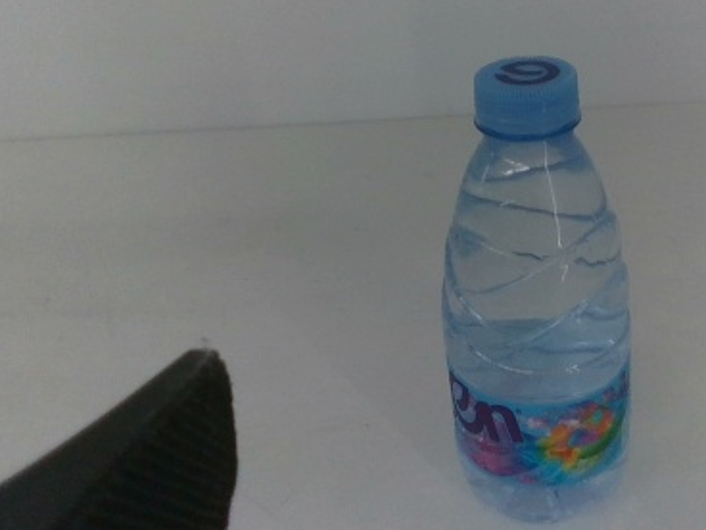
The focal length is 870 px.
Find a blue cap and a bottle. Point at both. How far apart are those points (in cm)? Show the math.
Blue cap: at (524, 85), depth ≈ 24.9 cm
Bottle: at (538, 281), depth ≈ 26.7 cm
Gap in the image plane ≈ 5.8 cm
Depth gap = 26.7 - 24.9 = 1.8 cm
Total distance = √(gap in the image plane² + depth gap²) = √(5.8² + 1.8²) = 6.1 cm
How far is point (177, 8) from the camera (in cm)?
61.9
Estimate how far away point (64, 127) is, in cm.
66.8
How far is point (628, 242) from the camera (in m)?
0.480
